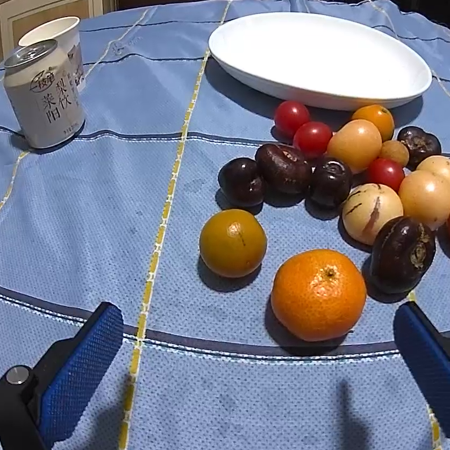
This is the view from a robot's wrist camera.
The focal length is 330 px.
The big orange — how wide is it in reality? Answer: around 4.5cm
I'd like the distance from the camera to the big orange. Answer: around 14.4cm
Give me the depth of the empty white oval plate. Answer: around 36.9cm
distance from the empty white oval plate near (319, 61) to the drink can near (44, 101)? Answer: around 30.6cm
